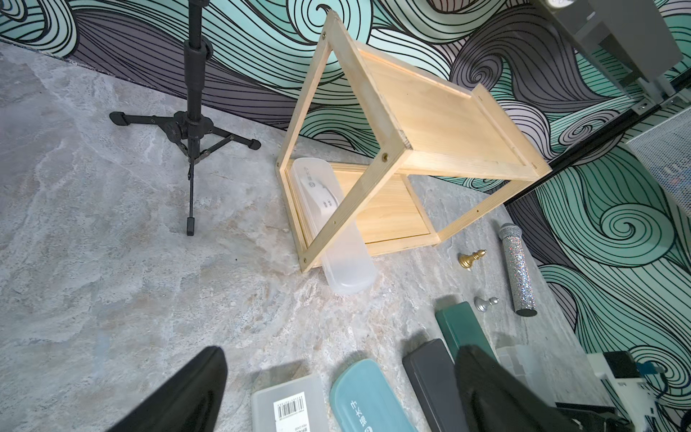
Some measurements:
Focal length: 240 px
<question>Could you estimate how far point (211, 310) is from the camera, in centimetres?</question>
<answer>27.2</answer>
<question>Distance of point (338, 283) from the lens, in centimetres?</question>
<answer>31.4</answer>
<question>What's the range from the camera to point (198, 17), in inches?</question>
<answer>8.4</answer>
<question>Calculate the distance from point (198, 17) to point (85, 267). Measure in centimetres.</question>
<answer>24.9</answer>
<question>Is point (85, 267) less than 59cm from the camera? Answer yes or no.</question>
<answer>Yes.</answer>
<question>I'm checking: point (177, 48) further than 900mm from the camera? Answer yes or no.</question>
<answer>No.</answer>
